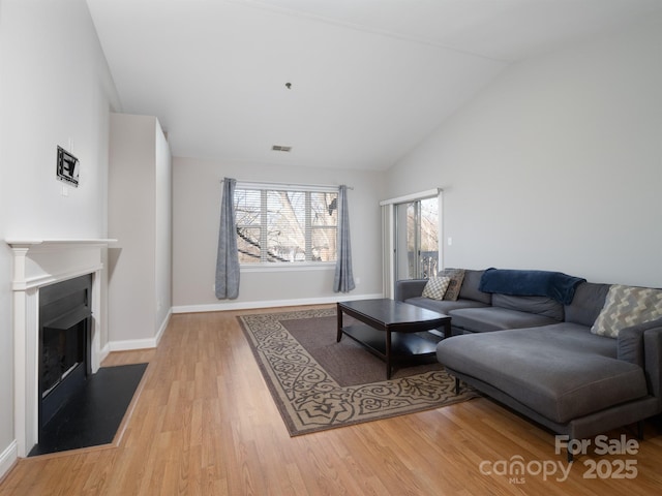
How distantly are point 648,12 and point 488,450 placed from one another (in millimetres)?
3463

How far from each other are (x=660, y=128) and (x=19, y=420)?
4.63 m

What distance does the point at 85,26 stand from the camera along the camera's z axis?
2.71 meters

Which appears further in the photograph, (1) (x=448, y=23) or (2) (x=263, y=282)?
(2) (x=263, y=282)

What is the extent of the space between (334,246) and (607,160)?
4144mm

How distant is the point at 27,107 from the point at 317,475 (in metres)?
2.42

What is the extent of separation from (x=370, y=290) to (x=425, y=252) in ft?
4.60

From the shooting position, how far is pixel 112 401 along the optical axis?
7.82 feet

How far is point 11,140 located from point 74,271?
3.49ft

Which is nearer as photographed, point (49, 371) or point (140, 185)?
point (49, 371)

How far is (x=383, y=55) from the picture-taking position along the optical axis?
3564 millimetres

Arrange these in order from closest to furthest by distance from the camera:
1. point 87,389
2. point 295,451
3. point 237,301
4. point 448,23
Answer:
point 295,451 < point 87,389 < point 448,23 < point 237,301

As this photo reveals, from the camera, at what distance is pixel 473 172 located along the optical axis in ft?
14.5

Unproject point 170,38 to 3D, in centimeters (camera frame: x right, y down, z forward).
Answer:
(-149, -194, 312)

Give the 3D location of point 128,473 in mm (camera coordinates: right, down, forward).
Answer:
(-970, 1084, 1617)

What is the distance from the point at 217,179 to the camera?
5512 millimetres

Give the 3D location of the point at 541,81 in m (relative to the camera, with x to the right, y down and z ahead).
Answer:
(2.21, -1.75, 3.53)

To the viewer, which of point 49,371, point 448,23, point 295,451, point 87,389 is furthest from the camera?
point 448,23

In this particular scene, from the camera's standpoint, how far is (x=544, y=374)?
68.1 inches

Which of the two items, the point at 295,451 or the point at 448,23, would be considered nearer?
the point at 295,451

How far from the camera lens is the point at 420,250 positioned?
5.73m

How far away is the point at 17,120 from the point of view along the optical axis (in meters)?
1.72

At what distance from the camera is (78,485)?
1.54 meters
